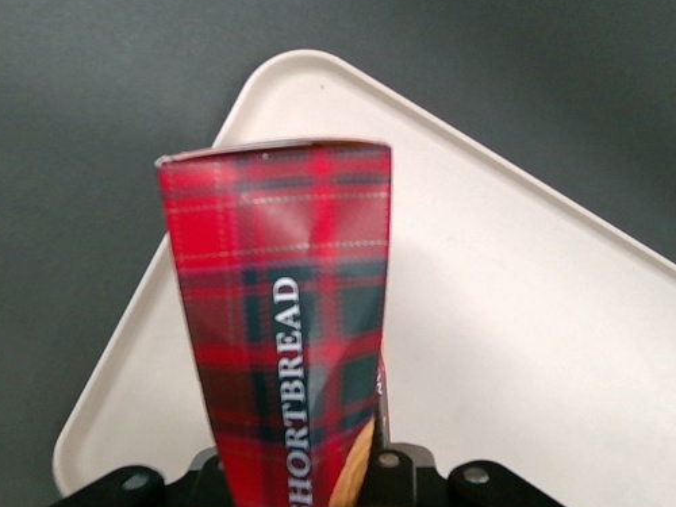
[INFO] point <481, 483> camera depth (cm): 10
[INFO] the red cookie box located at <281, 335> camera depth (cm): 9
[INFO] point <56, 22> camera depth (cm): 25
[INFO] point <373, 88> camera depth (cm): 26
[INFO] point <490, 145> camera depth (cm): 28
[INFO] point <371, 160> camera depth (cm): 9
